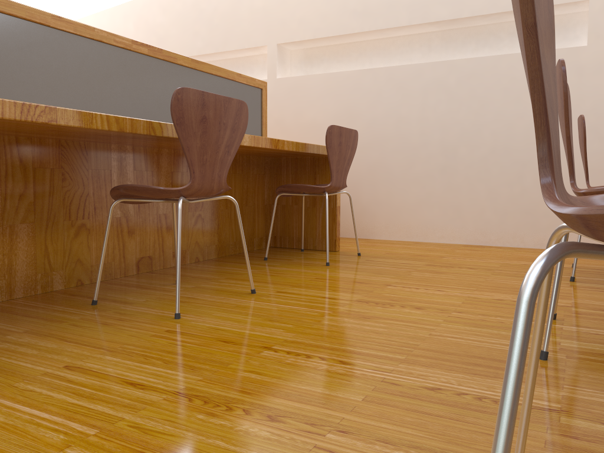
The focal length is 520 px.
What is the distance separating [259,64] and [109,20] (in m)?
1.60

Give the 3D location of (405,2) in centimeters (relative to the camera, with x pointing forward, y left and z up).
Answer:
(354, -70, 152)

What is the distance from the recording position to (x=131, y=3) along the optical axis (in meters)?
4.70

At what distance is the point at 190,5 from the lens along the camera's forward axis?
439 centimetres

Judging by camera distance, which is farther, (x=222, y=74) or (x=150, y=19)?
(x=150, y=19)

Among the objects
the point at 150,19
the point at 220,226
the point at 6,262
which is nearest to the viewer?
the point at 6,262

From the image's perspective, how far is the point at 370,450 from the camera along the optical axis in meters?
0.79

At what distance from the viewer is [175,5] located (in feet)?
14.7

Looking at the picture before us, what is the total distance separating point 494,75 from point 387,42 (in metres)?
0.89

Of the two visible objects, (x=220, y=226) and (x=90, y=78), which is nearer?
(x=90, y=78)

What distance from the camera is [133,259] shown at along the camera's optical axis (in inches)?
89.6

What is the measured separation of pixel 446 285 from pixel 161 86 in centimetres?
156

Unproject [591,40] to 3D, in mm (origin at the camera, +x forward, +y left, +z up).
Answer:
(3042, -1686, 1079)

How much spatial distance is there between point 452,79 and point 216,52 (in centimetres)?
196

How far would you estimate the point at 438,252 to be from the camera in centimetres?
308

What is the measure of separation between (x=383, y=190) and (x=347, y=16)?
4.19 feet

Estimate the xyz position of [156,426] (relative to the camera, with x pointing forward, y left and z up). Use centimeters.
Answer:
(87, 24, -33)

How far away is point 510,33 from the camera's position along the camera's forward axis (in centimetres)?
344

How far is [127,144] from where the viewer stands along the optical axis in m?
2.13

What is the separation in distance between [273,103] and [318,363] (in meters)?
3.17

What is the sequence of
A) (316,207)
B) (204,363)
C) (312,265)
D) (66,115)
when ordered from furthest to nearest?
(316,207) > (312,265) > (66,115) > (204,363)

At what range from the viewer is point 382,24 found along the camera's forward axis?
3.62 m

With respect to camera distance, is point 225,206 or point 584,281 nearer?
point 584,281
